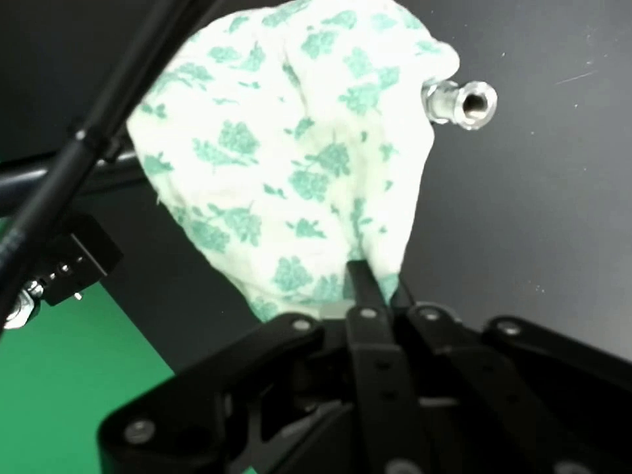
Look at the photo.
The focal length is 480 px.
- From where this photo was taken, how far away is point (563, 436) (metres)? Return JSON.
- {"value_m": 0.079}
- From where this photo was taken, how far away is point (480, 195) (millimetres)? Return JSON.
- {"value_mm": 383}
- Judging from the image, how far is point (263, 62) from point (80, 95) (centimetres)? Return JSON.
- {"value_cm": 25.3}
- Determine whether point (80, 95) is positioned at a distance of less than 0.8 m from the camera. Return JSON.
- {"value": true}
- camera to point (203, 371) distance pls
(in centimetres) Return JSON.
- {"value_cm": 10.0}
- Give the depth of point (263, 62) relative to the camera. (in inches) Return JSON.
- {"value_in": 6.2}
